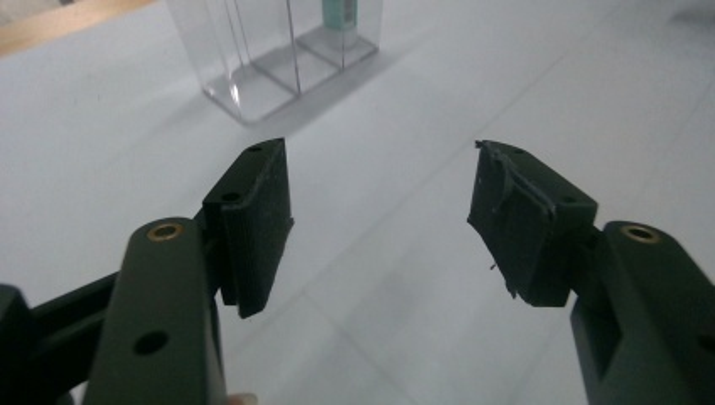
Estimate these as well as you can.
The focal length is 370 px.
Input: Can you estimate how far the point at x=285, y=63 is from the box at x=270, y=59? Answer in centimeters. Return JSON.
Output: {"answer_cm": 1.3}
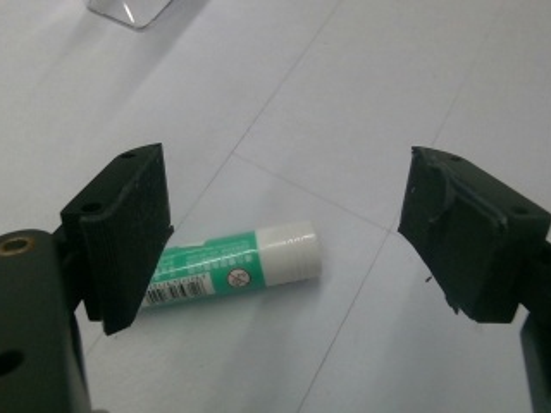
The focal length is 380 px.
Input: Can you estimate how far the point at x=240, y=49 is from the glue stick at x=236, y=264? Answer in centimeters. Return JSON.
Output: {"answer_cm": 14.8}
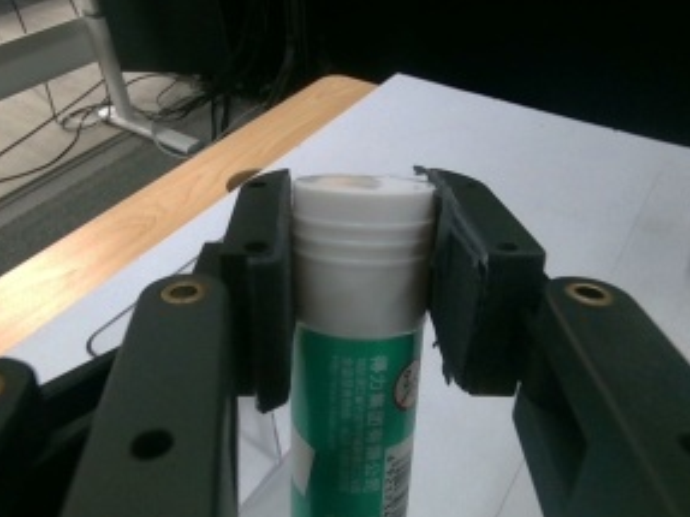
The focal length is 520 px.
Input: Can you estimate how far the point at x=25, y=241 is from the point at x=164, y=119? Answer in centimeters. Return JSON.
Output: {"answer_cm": 70.9}
